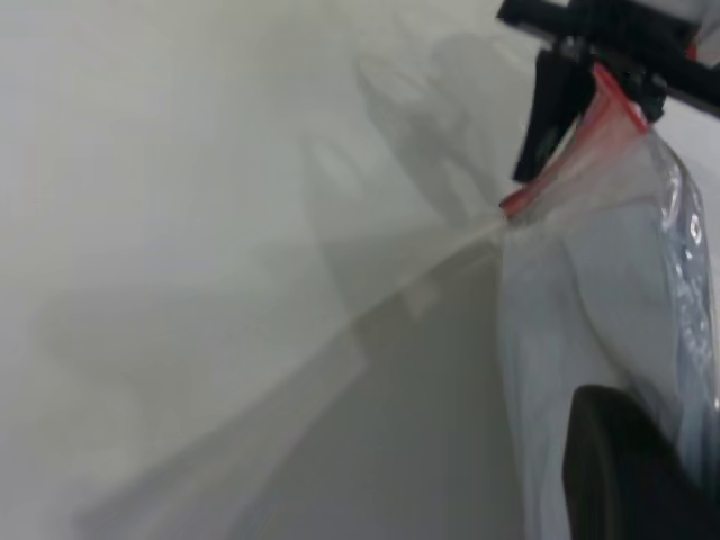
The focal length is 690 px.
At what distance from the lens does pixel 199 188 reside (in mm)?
303

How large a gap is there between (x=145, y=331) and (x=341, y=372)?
82 mm

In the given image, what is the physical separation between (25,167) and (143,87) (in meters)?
0.077

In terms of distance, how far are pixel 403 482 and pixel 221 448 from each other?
2.99 inches

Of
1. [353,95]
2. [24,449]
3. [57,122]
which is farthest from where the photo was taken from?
[353,95]

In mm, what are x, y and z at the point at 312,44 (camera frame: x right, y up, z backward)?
(-33, 138, -409)

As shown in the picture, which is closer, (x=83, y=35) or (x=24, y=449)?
(x=24, y=449)

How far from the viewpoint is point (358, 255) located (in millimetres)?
334

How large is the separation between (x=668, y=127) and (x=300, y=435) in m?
0.480

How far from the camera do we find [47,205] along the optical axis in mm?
260

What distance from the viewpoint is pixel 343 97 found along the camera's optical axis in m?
0.396

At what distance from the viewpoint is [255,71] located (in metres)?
0.369

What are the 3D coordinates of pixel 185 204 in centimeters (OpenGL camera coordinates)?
(-7.8, 3.2, -29.5)

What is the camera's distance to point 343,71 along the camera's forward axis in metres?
0.411

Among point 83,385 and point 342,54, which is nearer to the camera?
point 83,385

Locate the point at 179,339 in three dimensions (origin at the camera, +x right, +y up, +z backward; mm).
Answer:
(-71, -23, -259)

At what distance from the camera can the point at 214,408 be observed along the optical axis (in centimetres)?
25.1

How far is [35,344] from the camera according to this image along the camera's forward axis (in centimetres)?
23.0

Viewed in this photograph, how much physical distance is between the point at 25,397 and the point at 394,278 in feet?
0.573

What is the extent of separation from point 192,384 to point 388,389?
87 mm

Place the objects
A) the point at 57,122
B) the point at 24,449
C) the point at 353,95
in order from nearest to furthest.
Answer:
the point at 24,449 → the point at 57,122 → the point at 353,95

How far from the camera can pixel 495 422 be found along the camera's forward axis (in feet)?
1.045

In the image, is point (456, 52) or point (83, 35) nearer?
point (83, 35)
